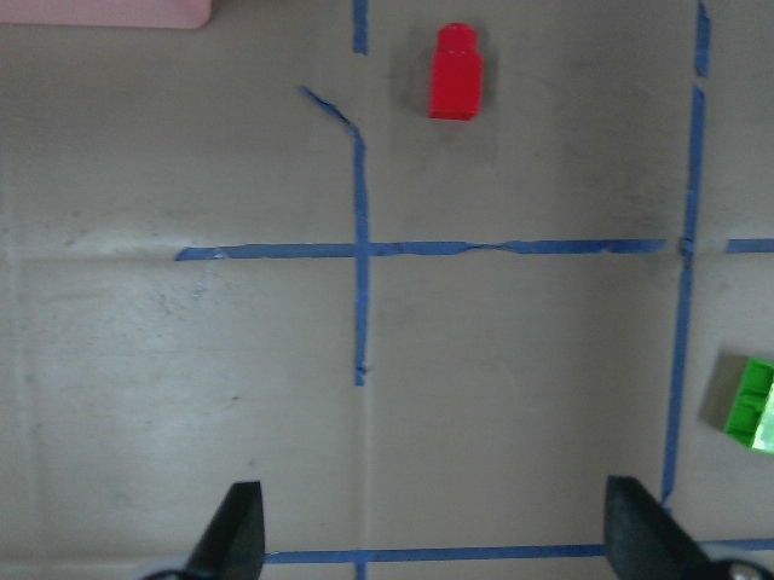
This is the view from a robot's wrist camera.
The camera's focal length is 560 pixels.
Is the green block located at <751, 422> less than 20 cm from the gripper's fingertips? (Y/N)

N.

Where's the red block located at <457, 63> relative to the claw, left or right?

Right, no doubt.

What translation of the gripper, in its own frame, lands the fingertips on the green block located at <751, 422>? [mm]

It's 259 mm to the right, 70 mm down and 255 mm forward in the gripper's frame.

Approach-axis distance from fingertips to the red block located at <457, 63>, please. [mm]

Something like 218 mm.

